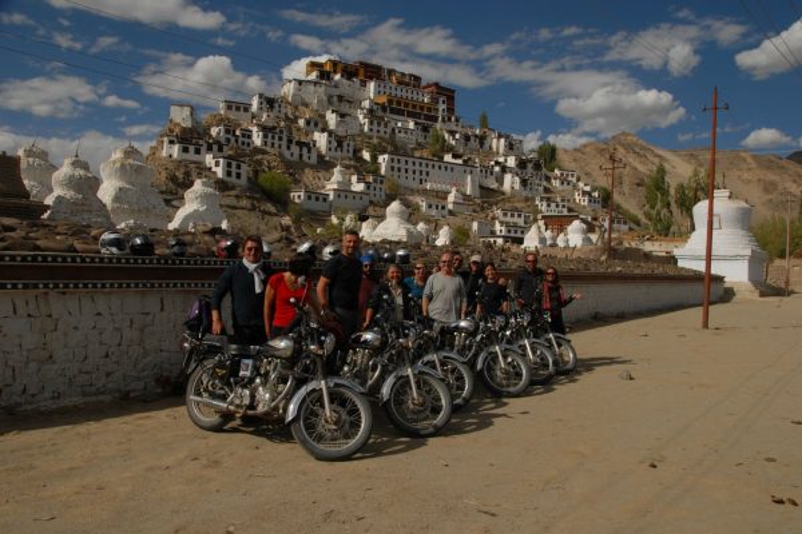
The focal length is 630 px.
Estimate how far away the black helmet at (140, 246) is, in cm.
748.0
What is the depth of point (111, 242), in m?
7.254
